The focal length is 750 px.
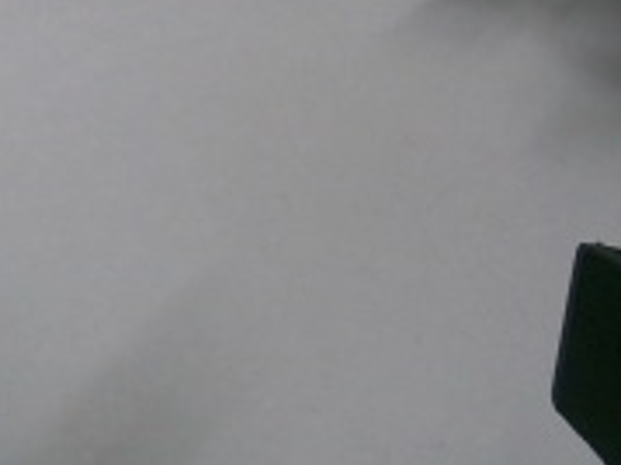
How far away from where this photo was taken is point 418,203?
0.793 ft

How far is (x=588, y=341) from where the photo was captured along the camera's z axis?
0.340 ft

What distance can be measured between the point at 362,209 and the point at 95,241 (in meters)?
0.083

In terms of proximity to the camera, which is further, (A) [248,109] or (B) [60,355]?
(A) [248,109]

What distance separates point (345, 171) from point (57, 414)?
4.80 inches

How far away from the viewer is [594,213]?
0.890 ft

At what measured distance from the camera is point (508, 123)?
29.0cm

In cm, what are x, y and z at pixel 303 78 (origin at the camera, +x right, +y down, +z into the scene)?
(-0.3, -5.3, 26.3)

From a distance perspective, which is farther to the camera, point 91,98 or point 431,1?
point 431,1

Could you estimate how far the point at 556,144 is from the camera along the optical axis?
292 mm

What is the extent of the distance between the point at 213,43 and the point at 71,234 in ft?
0.337

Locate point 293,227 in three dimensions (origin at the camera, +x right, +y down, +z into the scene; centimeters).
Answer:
(-0.6, -0.1, 21.4)

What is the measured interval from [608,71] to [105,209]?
0.238 metres

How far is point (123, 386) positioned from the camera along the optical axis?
16.1cm

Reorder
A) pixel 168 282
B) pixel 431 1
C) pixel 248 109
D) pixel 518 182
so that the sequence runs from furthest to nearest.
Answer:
pixel 431 1, pixel 518 182, pixel 248 109, pixel 168 282

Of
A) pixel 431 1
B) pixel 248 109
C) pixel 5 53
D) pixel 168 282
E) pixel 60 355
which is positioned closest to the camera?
pixel 60 355

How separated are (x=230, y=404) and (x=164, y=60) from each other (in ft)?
0.404

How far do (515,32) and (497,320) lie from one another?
0.162 meters

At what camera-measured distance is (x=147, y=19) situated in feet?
0.833

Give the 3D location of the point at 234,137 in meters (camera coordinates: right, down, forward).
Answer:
(-0.024, -0.029, 0.231)

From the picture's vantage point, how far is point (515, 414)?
20.0cm

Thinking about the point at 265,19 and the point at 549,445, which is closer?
the point at 549,445

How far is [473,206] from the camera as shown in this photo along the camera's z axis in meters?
0.250
